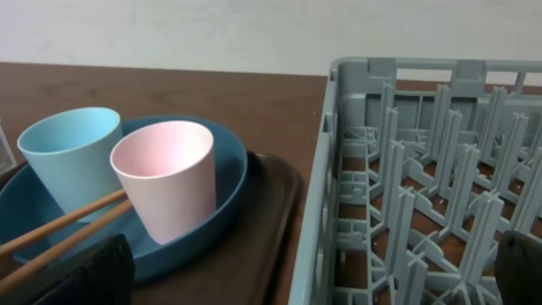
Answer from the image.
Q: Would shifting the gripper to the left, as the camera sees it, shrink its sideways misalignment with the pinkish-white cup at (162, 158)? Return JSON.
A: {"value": "yes"}
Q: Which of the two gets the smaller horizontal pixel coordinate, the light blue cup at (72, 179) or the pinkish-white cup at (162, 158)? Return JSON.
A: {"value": "the light blue cup"}
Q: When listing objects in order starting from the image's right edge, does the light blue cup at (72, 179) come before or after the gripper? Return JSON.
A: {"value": "after"}
